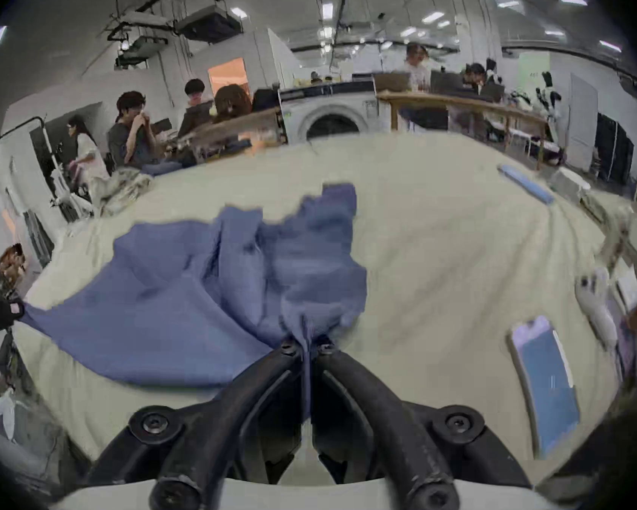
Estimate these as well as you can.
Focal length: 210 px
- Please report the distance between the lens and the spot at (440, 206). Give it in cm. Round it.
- Estimated at 34 cm.
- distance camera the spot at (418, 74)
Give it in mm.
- Approximately 1392 mm.
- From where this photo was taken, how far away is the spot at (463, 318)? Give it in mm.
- That's 186 mm.
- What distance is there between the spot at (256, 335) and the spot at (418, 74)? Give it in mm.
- 2362 mm
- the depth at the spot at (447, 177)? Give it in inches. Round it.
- That's 16 in.
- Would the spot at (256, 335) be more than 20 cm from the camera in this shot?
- No.
